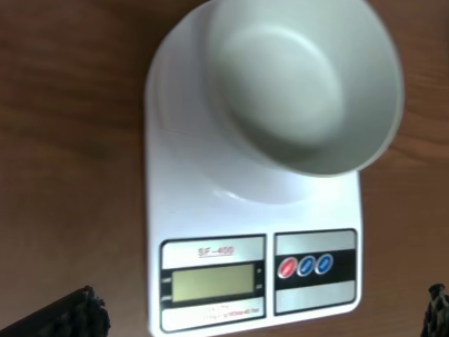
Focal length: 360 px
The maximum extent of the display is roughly 2 inches.
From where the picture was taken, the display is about 9 inches away.
